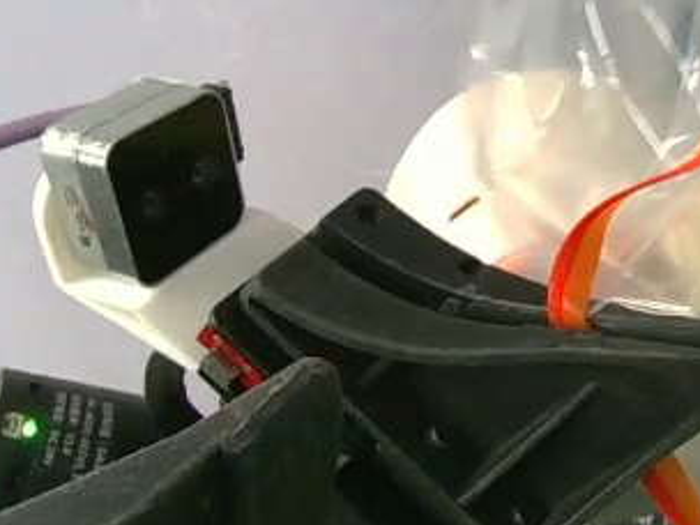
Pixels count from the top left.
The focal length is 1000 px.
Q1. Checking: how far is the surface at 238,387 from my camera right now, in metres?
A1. 0.262

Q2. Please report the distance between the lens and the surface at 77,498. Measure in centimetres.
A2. 10.0

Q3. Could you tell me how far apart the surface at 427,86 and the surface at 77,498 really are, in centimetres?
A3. 76.2

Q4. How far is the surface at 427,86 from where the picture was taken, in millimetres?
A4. 838

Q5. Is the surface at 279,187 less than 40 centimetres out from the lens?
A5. No.

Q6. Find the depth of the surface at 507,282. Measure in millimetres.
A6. 259

